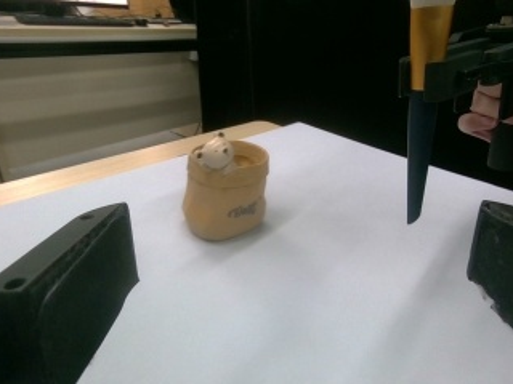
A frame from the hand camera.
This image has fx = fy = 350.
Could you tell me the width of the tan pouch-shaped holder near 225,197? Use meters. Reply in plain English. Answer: Just about 0.072 metres.
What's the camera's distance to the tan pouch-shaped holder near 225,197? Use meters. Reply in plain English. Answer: About 0.309 metres.
